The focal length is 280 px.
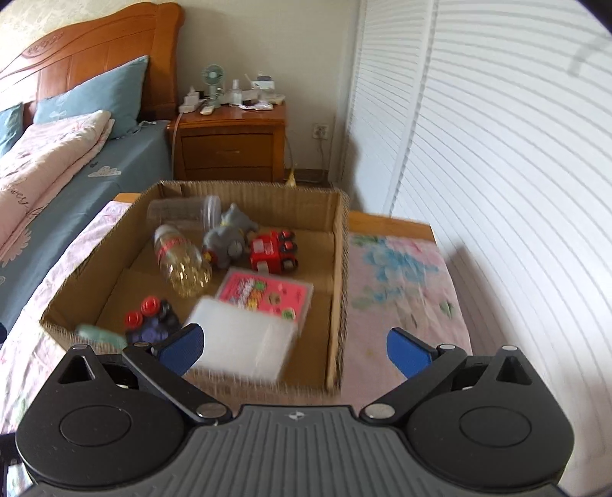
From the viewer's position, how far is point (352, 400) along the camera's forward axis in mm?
224

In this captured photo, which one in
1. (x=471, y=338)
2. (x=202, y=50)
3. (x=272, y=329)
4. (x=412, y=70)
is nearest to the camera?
(x=272, y=329)

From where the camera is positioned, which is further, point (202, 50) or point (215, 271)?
point (202, 50)

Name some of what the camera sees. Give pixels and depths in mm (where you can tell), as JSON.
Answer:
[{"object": "cardboard box", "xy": [337, 267]}, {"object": "pink card case", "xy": [267, 296], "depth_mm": 266}, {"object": "white plastic box", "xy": [240, 344], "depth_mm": 202}]

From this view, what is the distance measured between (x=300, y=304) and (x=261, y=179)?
100.9cm

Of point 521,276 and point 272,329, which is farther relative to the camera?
point 521,276

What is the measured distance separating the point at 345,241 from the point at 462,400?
0.214m

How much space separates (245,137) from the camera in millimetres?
1032

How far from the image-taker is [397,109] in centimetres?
73.5

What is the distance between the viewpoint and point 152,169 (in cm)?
91.8

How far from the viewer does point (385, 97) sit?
822mm

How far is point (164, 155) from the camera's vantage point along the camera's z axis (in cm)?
100.9

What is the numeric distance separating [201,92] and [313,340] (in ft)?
4.466

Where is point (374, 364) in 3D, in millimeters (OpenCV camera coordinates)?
(74, 96, 250)

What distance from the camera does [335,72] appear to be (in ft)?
3.872

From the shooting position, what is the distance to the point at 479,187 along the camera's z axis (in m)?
0.401

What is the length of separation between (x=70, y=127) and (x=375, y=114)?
1.196 meters

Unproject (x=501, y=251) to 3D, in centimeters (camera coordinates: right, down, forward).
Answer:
(31.4, -1.7, 35.5)
